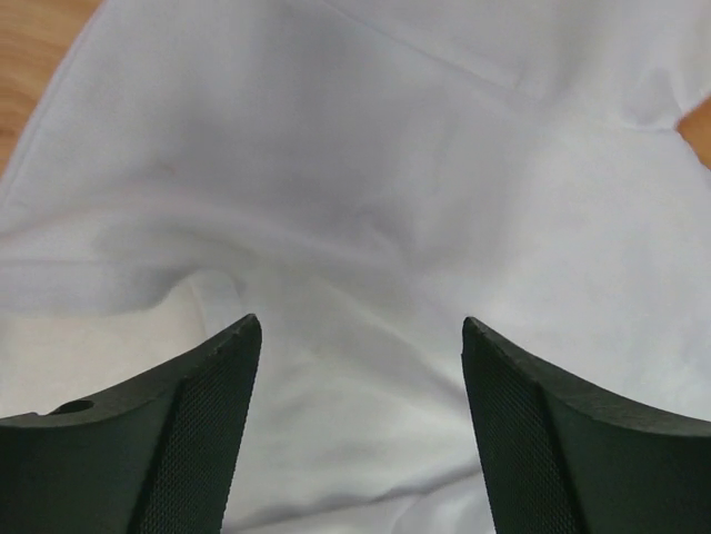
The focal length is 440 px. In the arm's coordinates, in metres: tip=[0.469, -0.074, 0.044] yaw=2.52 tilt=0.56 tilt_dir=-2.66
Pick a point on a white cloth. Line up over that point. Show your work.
White cloth: pixel (367, 172)
Spot straight below the gripper: (340, 295)
Gap right in the image ~ 0.010 m
Gap up in the image ~ 0.048 m
Image right, in the arm's axes = (cos(yaw), sin(yaw)) = (cos(2.52), sin(2.52)) = (-0.813, 0.582)
Image up, in the arm's axes = (-sin(yaw), cos(yaw)) = (-0.582, -0.813)
Move = gap right * image right + gap up * image up = 0.010 * (-0.813, 0.582) + 0.048 * (-0.582, -0.813) = (-0.036, -0.033) m
Goal = tip + move = (0.469, -0.074) + (-0.036, -0.033) = (0.433, -0.107) m
Distance to move = sqrt((-0.036)**2 + (-0.033)**2) = 0.049 m
Lined up to begin with (within 0.02 m)? 0.049 >= 0.02, so no
